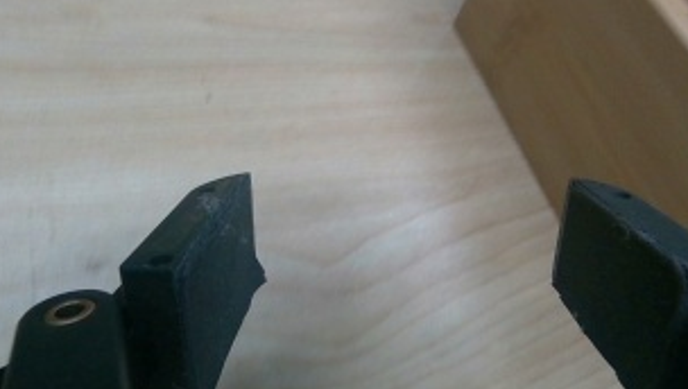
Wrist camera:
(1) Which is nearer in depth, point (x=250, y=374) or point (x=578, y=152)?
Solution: point (x=250, y=374)
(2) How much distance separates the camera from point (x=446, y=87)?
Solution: 20.4 cm
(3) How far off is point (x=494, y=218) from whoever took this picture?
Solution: 17.5 cm
